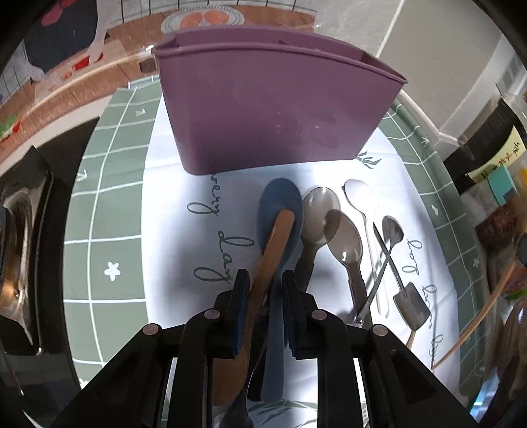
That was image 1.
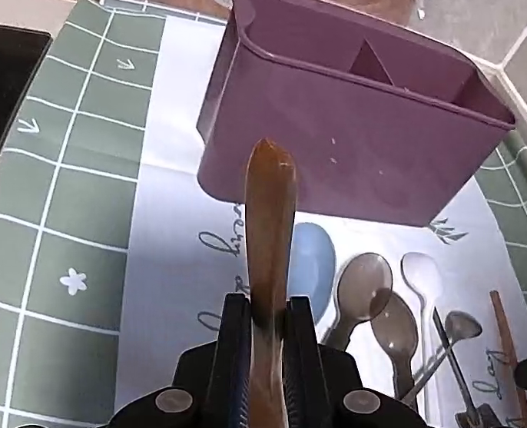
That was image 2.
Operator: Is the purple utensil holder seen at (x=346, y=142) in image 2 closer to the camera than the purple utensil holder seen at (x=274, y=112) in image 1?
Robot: Nope.
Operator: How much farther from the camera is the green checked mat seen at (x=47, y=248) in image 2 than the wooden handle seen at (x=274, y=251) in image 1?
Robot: 9.5 centimeters.
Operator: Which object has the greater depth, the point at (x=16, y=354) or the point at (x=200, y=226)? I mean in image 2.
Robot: The point at (x=200, y=226).
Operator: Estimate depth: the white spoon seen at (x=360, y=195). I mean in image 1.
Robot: ~17.8 centimeters.
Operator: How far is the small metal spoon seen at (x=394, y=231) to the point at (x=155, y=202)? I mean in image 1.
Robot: ~21.7 centimeters.
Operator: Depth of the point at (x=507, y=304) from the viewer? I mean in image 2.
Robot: ~32.4 centimeters.
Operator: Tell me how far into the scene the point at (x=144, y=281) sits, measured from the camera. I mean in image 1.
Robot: ~12.0 centimeters.
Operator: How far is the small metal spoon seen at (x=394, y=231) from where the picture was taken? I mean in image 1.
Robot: ~16.8 centimeters.
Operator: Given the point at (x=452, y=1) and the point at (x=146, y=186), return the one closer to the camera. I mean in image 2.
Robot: The point at (x=146, y=186).
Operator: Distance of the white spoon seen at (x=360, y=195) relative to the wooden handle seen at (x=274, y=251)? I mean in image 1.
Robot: ~10.9 centimeters.
